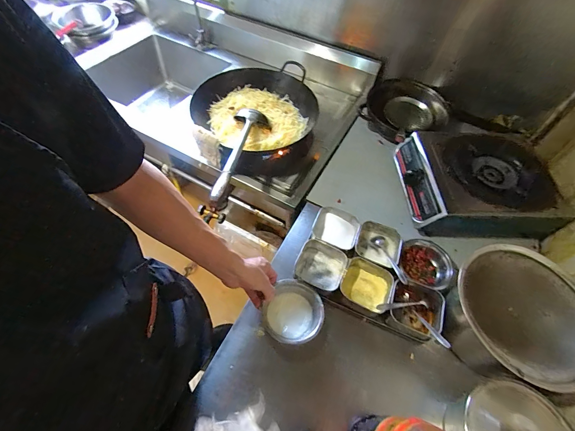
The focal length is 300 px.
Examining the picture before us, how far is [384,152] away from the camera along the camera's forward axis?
947mm

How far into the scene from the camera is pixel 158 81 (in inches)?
64.24

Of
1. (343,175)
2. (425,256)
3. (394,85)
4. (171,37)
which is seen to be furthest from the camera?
(171,37)

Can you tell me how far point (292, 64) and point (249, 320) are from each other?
2.781 ft

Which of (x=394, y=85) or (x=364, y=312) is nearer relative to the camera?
(x=364, y=312)

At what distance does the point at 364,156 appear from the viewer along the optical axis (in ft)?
3.189

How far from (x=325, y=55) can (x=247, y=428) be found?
118.2cm

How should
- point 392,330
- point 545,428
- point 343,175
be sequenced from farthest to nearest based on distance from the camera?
point 343,175 → point 392,330 → point 545,428

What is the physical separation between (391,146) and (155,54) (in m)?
1.357

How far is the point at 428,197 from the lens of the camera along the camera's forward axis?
31.82 inches

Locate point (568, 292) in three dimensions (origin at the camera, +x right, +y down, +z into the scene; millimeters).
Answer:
(539, 147, 591)

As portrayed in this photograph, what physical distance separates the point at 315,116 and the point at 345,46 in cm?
38.5

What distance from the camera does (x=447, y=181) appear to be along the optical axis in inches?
35.50

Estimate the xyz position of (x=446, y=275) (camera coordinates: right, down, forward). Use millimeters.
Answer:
(361, 136, 691)

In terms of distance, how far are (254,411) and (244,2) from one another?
4.829 ft

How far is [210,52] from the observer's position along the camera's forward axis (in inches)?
53.07

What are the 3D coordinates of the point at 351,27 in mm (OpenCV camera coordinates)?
(245, -724, 1131)

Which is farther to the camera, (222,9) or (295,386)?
(222,9)

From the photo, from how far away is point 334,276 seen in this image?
2.353ft

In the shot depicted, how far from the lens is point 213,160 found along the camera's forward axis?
845 millimetres

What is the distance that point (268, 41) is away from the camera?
4.006 feet

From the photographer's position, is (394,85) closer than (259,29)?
Yes

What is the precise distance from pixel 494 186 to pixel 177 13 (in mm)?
1531
